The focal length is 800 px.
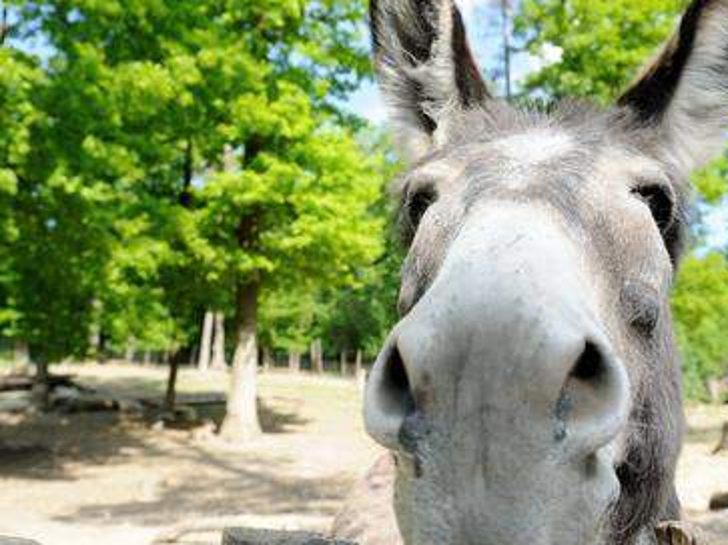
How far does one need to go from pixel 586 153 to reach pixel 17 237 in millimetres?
11437

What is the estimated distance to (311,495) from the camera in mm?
12253

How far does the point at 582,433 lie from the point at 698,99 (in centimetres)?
184

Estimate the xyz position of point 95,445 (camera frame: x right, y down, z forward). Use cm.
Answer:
(-578, 374, 1786)

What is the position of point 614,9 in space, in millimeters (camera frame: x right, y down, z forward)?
(5396, -5679, 16724)

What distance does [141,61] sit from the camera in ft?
42.0

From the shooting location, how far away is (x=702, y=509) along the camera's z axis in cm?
999

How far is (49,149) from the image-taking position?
1124 cm

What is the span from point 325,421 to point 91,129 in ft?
46.1

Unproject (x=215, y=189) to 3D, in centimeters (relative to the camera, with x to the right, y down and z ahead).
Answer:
(-313, -177, 1723)

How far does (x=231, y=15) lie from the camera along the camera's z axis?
17302mm

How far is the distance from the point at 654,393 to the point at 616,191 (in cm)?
53

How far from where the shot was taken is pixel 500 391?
126cm

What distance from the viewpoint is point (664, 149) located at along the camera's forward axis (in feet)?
8.43

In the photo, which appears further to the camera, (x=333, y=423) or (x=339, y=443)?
(x=333, y=423)

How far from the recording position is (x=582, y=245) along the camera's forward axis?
5.76ft

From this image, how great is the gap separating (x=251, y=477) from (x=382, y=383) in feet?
44.4

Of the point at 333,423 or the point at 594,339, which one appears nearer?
the point at 594,339

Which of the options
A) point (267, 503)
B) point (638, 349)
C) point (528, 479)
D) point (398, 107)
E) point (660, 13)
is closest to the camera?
point (528, 479)

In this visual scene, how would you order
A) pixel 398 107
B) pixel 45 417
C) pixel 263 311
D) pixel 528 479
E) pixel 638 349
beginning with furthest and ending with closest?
pixel 263 311, pixel 45 417, pixel 398 107, pixel 638 349, pixel 528 479

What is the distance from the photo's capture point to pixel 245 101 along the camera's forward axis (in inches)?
657

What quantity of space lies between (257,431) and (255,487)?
233 inches

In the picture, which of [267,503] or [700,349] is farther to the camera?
[700,349]
